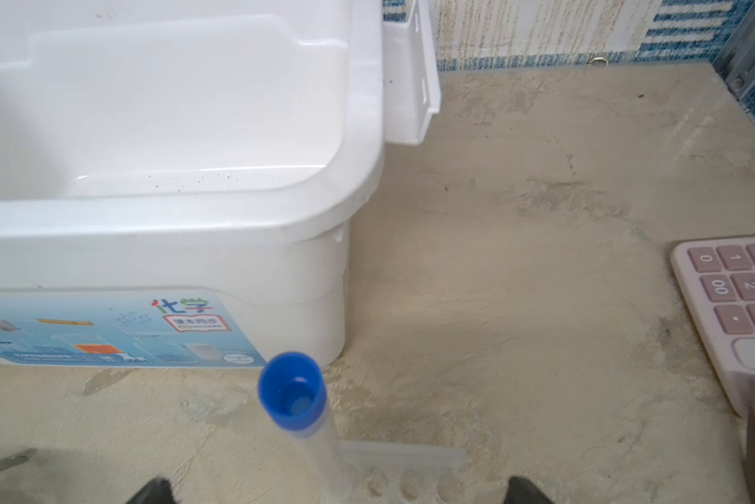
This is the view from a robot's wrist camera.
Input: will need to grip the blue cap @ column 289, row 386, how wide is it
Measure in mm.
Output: 15 mm.
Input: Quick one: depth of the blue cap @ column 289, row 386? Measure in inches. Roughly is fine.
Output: 4 in.
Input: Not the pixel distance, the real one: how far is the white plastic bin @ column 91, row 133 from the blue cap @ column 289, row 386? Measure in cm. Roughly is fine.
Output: 35 cm.
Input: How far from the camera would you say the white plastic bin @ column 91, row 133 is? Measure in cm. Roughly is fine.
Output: 34 cm.
